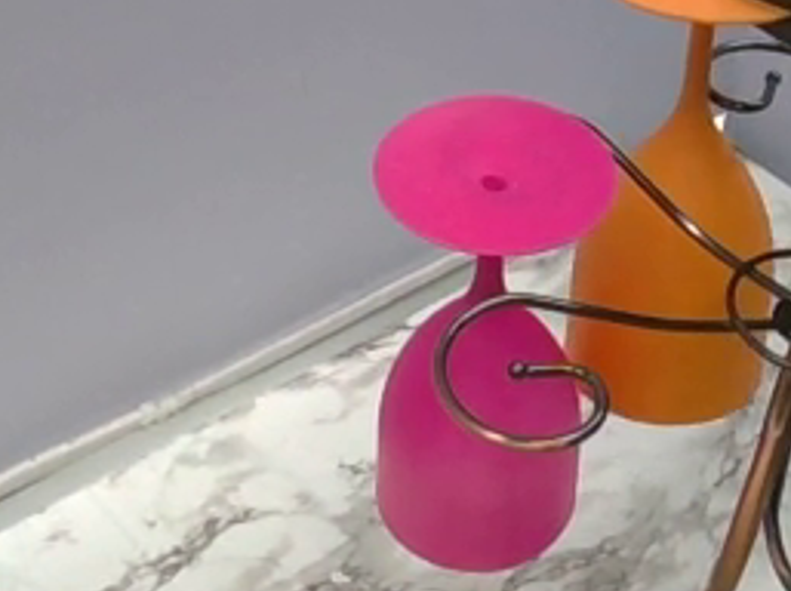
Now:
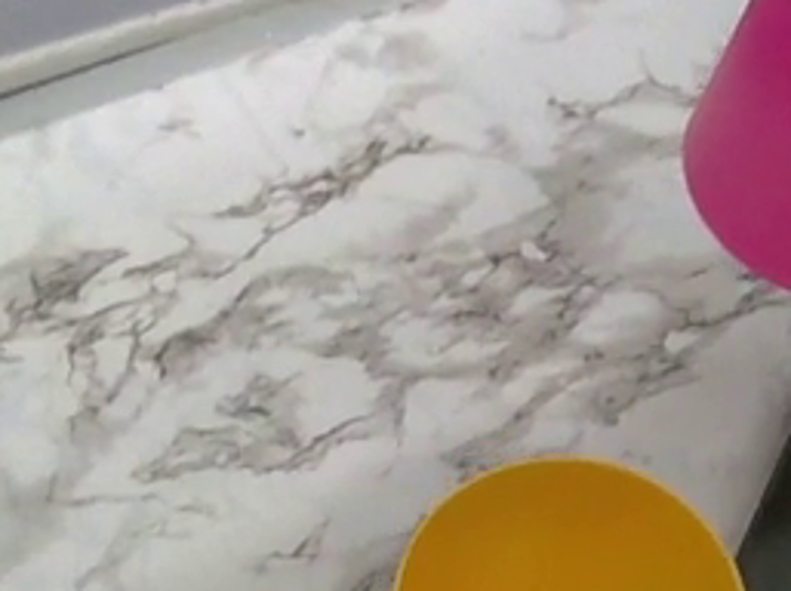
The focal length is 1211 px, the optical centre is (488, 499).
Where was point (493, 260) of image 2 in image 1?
[310, 589]
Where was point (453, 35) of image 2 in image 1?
[262, 431]
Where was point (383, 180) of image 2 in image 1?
[220, 546]
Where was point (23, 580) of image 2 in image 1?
out of view
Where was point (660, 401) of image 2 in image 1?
out of view
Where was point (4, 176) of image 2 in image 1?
out of view
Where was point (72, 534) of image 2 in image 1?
out of view
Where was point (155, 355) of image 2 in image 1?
out of view
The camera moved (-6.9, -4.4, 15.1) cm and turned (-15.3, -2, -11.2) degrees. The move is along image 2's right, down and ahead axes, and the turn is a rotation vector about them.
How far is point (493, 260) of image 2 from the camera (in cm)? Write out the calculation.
Same point in image 1: (310, 589)
Lens distortion: small
With the camera's turn undone = (310, 589) rotated by (15.3, 2, 11.2) degrees = (368, 232)
Disparity in x = 368 - 493 = -125 px
Pixels from centre = 368 - 488 = -120 px
Depth = (focal length * move right - pixels from centre * move ahead) / disparity = (1211 * (-6.9) - (-120) * 15.1) / (-125) = (-8355.9 - (-1812)) / (-125) = -6543.9 / (-125) = 52.4 cm
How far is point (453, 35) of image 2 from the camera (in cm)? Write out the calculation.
Same point in image 1: (262, 431)
Lens distortion: small
With the camera's turn undone = (262, 431) rotated by (15.3, 2, 11.2) degrees = (345, 55)
Disparity in x = 345 - 453 = -108 px
Pixels from centre = 345 - 488 = -143 px
Depth = (focal length * move right - pixels from centre * move ahead) / disparity = (1211 * (-6.9) - (-143) * 15.1) / (-108) = (-8355.9 - (-2159.3)) / (-108) = -6196.6 / (-108) = 57.4 cm
